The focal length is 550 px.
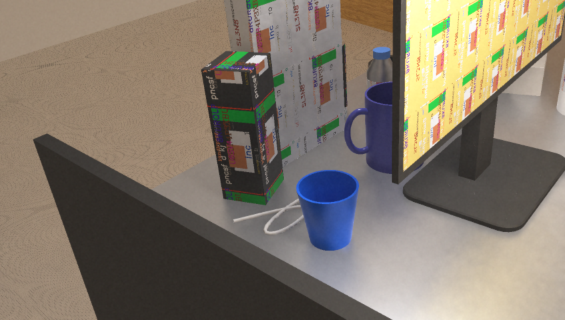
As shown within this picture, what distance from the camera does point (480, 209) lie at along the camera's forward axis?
0.724m

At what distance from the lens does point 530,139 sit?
0.893 m

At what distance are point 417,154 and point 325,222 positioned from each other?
14.5 cm

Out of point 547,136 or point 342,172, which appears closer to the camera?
point 342,172

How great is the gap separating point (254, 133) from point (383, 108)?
0.195 metres

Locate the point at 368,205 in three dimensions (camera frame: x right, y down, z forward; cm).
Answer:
(12.1, 6.4, 77.4)

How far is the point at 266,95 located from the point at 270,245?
0.672 ft

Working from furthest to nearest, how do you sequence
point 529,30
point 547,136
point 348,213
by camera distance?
1. point 547,136
2. point 529,30
3. point 348,213

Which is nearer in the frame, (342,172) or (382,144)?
(342,172)

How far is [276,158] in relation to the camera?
81.3 cm

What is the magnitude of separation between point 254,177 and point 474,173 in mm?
313

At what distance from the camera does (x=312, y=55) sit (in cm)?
85.9

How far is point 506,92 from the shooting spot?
105.1 cm

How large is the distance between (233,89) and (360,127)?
34.0 cm

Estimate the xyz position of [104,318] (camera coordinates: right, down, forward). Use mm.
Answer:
(-272, 243, 840)

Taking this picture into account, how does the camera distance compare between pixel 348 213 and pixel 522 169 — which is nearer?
pixel 348 213

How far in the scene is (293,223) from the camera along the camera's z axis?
2.444 feet

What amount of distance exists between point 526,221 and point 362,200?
0.217 metres

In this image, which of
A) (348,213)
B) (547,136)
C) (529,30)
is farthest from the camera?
(547,136)

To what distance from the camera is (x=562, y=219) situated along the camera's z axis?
706 mm

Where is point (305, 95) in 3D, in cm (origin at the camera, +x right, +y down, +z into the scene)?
(3.7, -10.3, 87.5)

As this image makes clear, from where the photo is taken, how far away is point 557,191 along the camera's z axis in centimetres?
76.0

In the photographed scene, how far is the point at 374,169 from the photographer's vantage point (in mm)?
853
